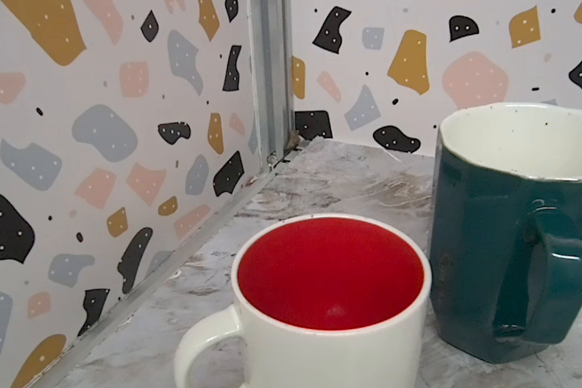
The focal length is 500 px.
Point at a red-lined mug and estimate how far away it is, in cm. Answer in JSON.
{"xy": [329, 276], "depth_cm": 25.2}
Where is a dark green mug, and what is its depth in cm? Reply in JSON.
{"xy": [501, 260], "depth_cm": 22.1}
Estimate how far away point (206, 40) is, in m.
0.437
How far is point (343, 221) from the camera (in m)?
0.239
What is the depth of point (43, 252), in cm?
33.6
